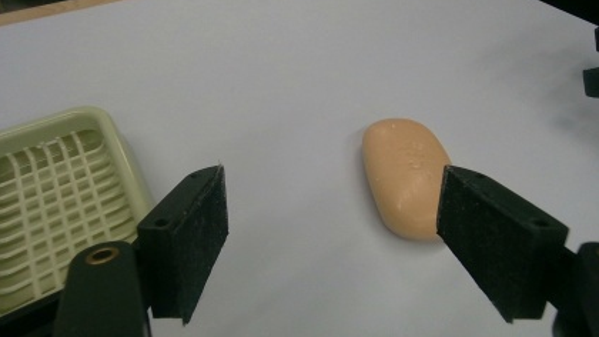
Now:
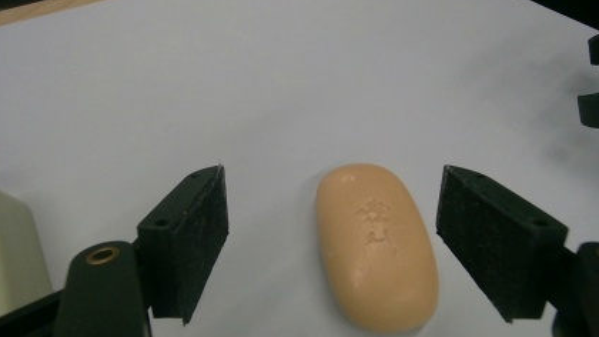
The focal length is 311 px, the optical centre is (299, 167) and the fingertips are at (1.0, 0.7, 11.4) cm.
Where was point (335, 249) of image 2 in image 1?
[382, 176]
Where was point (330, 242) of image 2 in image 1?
[376, 171]
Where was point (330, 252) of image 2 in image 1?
[377, 177]
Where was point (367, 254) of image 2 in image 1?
[407, 179]
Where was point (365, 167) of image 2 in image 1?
[401, 122]
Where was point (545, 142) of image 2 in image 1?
[553, 113]
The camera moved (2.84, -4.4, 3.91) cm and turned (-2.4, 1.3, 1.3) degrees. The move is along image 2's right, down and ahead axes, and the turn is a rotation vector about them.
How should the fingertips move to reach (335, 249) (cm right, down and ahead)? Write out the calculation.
Match in image 1: (382, 176)
Lens distortion: small
With the camera's turn undone = (382, 176) rotated by (2.4, -1.3, -1.3) degrees = (375, 161)
Shift in y = 161 - 249 = -88 px
Pixels from centre = 161 - 167 = -6 px
Depth = (focal length * move down - pixels from centre * move ahead) / shift = (311 * (-4.4) - (-6) * 3.91) / (-88) = (-1368.4 - (-23.46)) / (-88) = -1344.94 / (-88) = 15.3 cm
Right of the camera = (x - centre x) * depth / focal length = (335 - 299) * 15.3 / 311 = 1.8 cm
Down from the camera = (y - centre y) * depth / focal length = (249 - 167) * 15.3 / 311 = 4.0 cm
From the fingertips = (right, down, depth) - fingertips = (1.8, 4.0, 15.3) - (1.0, 0.7, 11.4) = (0.8, 3.3, 3.9) cm
Between the fingers? no
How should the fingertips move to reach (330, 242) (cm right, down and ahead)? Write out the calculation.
Match in image 1: (376, 171)
Lens distortion: small
With the camera's turn undone = (376, 171) rotated by (2.4, -1.3, -1.3) degrees = (369, 156)
Shift in y = 156 - 242 = -86 px
Pixels from centre = 156 - 167 = -11 px
Depth = (focal length * move down - pixels from centre * move ahead) / shift = (311 * (-4.4) - (-11) * 3.91) / (-86) = (-1368.4 - (-43.01)) / (-86) = -1325.39 / (-86) = 15.4 cm
Right of the camera = (x - centre x) * depth / focal length = (330 - 299) * 15.4 / 311 = 1.5 cm
Down from the camera = (y - centre y) * depth / focal length = (242 - 167) * 15.4 / 311 = 3.7 cm
From the fingertips = (right, down, depth) - fingertips = (1.5, 3.7, 15.4) - (1.0, 0.7, 11.4) = (0.5, 3.0, 4.0) cm
Between the fingers? no
